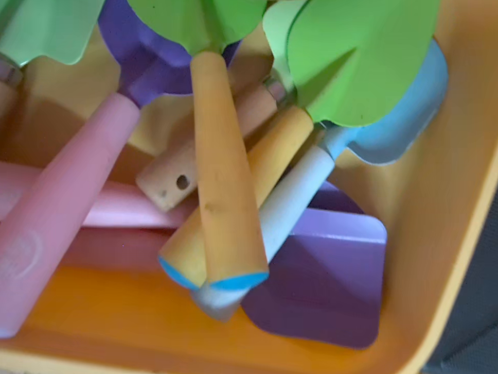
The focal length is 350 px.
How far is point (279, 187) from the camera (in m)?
0.19
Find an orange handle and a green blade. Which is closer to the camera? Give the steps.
Orange handle: at (168, 178), depth: about 16.4 cm
Green blade: at (363, 30), depth: about 20.0 cm
Compare the depths: 16.4 < 20.0
Closer: orange handle
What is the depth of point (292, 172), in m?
0.19
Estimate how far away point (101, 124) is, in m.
0.15
